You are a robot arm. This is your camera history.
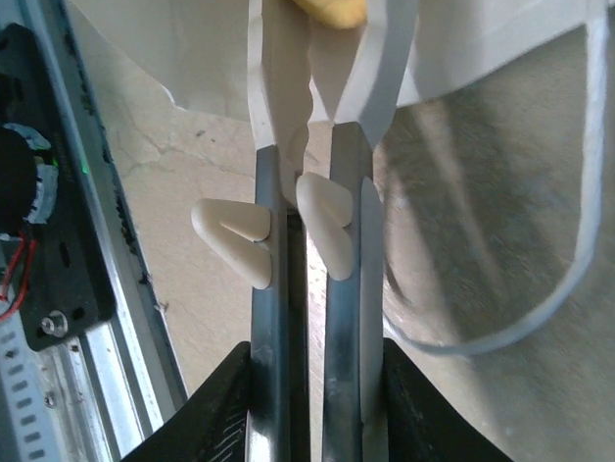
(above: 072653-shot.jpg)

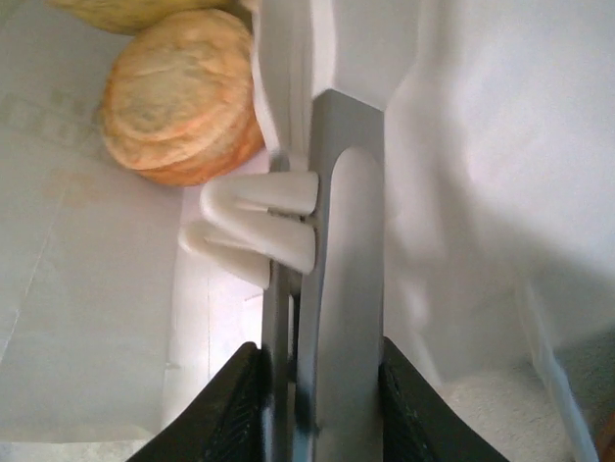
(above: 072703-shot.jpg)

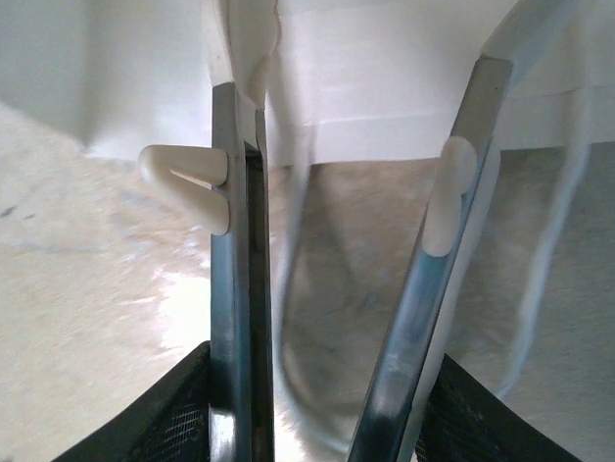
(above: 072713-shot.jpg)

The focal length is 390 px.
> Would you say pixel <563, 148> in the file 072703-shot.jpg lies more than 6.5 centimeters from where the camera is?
yes
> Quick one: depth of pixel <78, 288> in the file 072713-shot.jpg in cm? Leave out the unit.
13.6
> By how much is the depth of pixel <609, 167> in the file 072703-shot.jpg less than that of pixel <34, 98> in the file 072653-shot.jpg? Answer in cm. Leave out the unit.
9.1
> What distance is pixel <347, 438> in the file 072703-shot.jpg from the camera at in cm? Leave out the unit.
7.3
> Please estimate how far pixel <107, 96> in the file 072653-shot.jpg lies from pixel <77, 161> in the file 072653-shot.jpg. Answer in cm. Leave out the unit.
4.3
